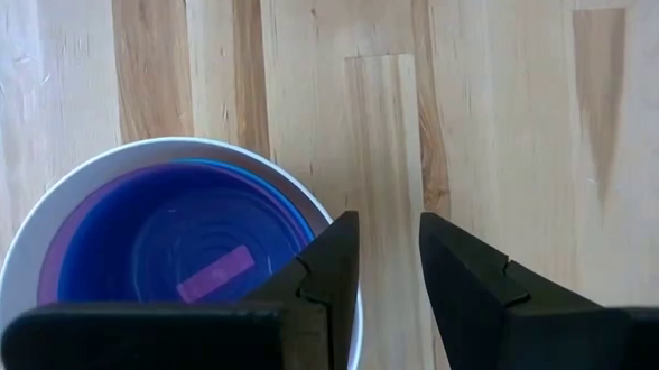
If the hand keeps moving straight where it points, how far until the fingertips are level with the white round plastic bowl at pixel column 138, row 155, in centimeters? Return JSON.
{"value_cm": 5.6}

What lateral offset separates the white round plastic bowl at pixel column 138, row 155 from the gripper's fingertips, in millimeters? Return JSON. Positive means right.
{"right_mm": -107}

